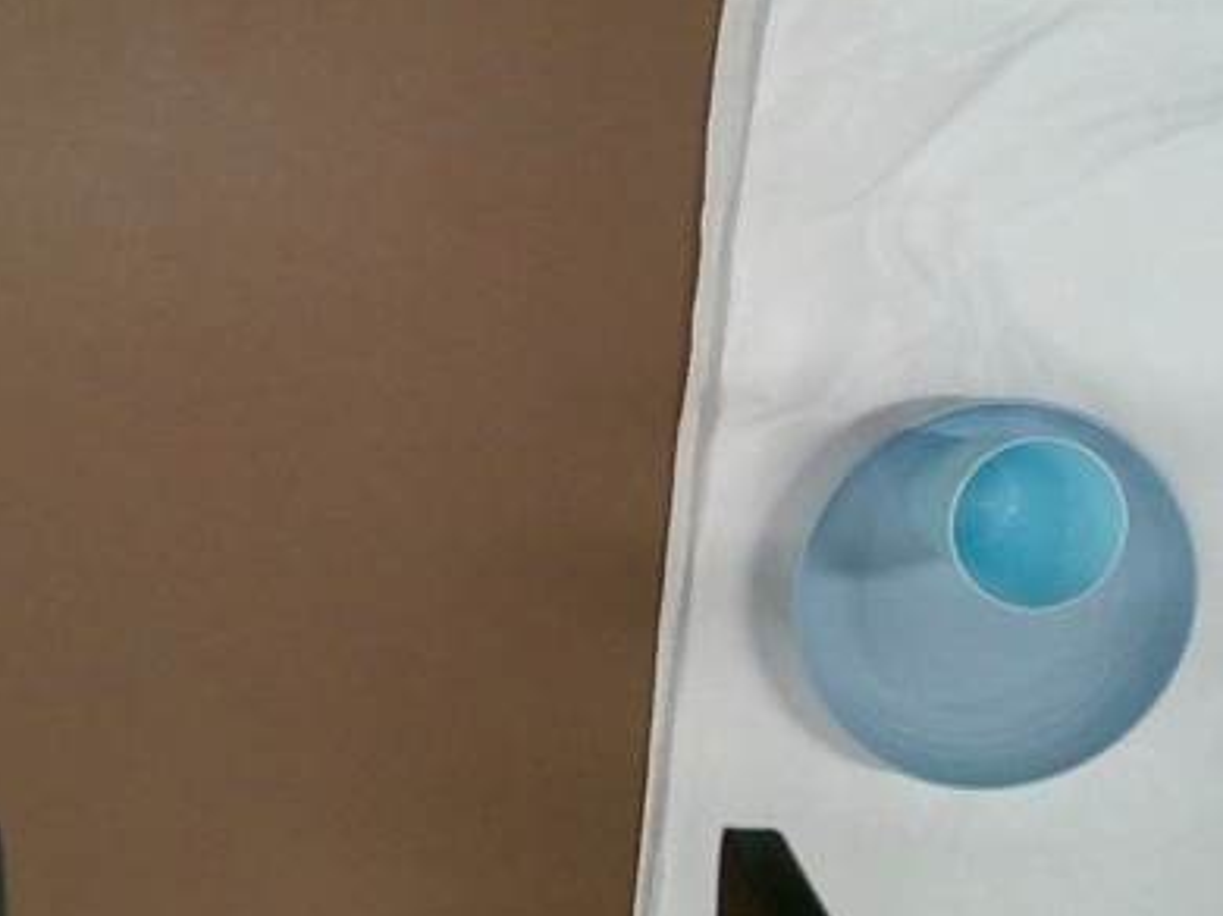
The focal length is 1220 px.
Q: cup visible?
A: Yes
